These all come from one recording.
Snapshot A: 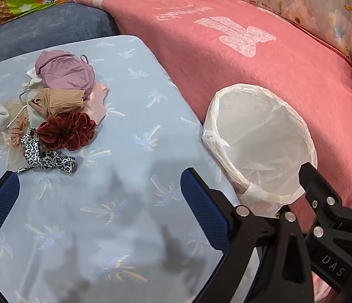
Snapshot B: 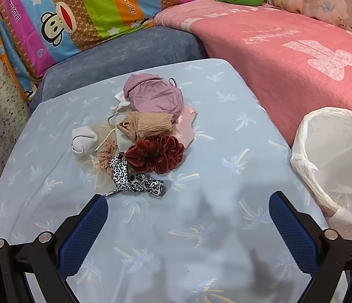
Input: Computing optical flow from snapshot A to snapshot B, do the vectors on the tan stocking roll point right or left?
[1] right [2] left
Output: [1]
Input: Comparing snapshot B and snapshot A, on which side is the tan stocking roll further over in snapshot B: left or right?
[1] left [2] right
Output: [2]
